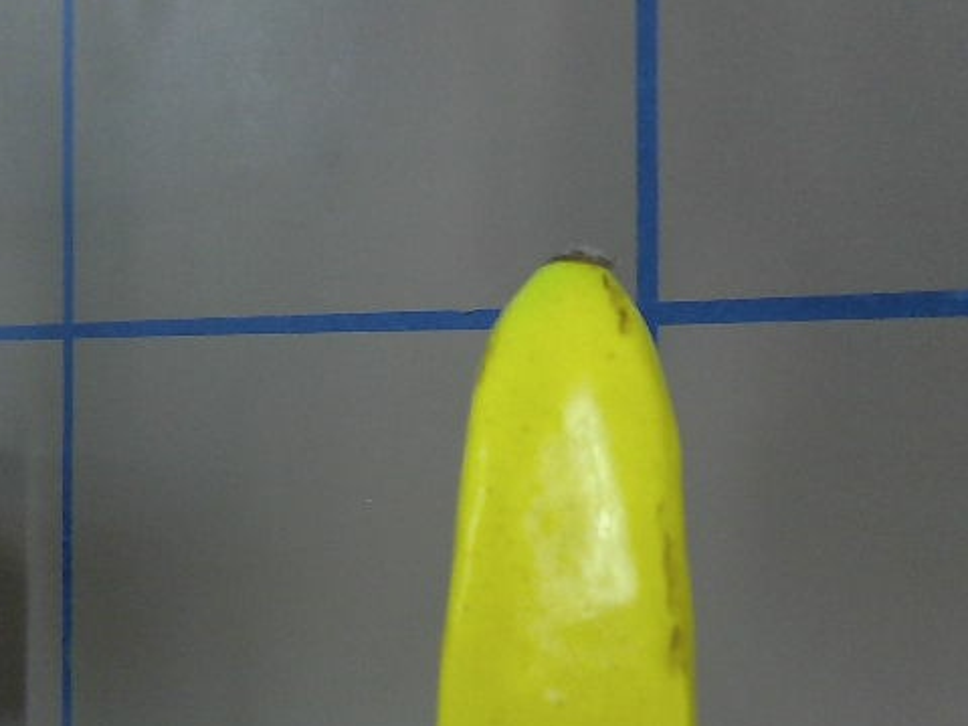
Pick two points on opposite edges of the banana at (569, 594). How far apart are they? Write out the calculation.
Real span ≈ 3.4 cm
Edges: (449, 594), (690, 594)
Apparent span = 690 − 449 = 241 px
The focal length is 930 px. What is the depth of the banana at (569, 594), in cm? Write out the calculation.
Distance from the camera = focal length × real span ÷ apparent span = 930 × 3.4 ÷ 241 = 13.1 cm
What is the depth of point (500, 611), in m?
0.129
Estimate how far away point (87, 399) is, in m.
0.607
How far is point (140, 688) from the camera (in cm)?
59.0
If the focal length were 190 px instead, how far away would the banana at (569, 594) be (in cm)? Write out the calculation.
Distance from the camera = focal length × real span ÷ apparent span = 190 × 3.4 ÷ 241 = 2.7 cm
